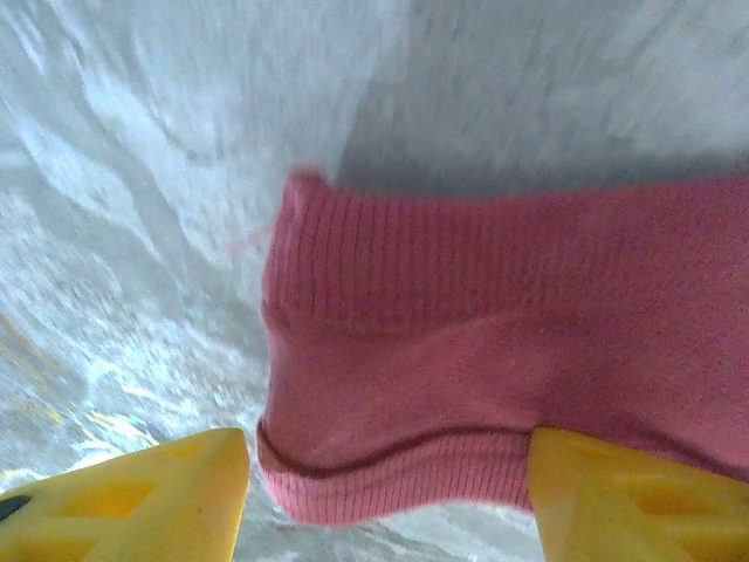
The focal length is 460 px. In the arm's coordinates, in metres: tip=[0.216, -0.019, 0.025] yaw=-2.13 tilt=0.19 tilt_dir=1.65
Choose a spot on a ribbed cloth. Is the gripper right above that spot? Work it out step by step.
Ribbed cloth: pixel (440, 328)
Spot straight below the gripper: (386, 453)
Offset right in the picture: about 0.010 m
Offset up in the picture: about 0.032 m
Picture right, in the arm's axes = (cos(yaw), sin(yaw)) = (cos(-2.13), sin(-2.13)) = (-0.531, -0.848)
Picture up, in the arm's axes = (-sin(yaw), cos(yaw)) = (0.848, -0.531)
Move = offset right * picture right + offset up * picture up = 0.010 * (-0.531, -0.848) + 0.032 * (0.848, -0.531) = (0.022, -0.025) m
New position = tip + move = (0.216, -0.019) + (0.022, -0.025) = (0.238, -0.044) m
Distance to move = sqrt(0.022^2 + (-0.025)^2) = 0.033 m
Lined up (within 0.02 m)? 0.033 >= 0.02, so no
